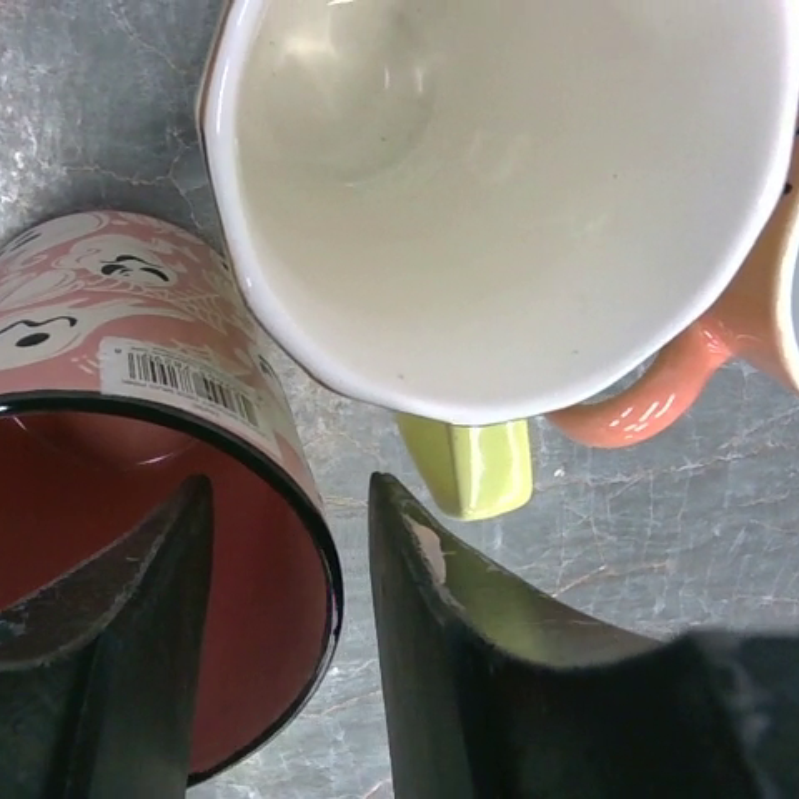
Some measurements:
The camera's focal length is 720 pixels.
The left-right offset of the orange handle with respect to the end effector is 7.3cm to the right.
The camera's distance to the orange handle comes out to 15.7cm.
